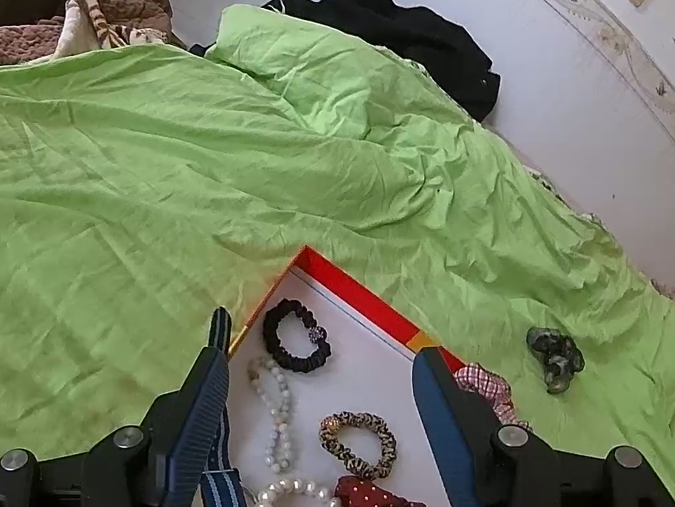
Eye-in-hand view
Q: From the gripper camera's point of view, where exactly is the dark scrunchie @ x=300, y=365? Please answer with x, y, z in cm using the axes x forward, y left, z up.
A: [27.0, 1.5, -7.8]
